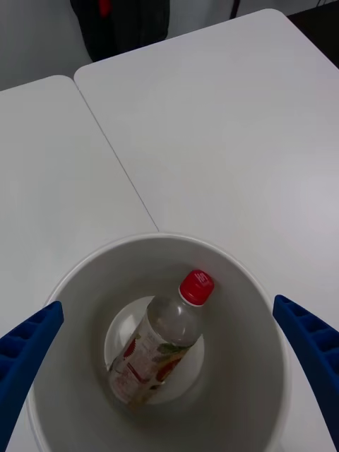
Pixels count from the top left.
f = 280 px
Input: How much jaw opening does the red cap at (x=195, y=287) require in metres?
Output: Around 0.031 meters across.
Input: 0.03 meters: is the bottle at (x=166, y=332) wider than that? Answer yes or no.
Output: Yes.
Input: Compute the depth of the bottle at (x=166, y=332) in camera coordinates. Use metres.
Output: It's 0.299 meters away.
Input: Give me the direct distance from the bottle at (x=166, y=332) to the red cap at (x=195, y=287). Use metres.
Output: The distance is about 0.059 meters.
